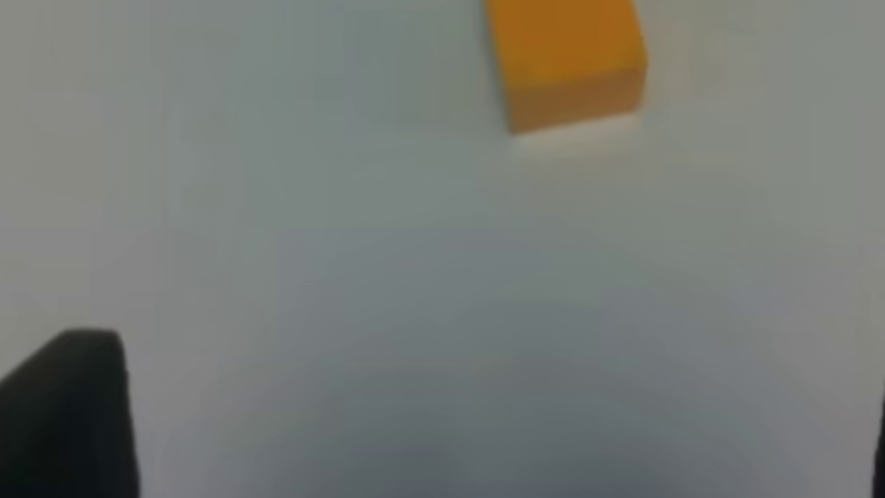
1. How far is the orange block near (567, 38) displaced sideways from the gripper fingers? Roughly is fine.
2 centimetres right
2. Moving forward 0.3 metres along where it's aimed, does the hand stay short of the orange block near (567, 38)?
no
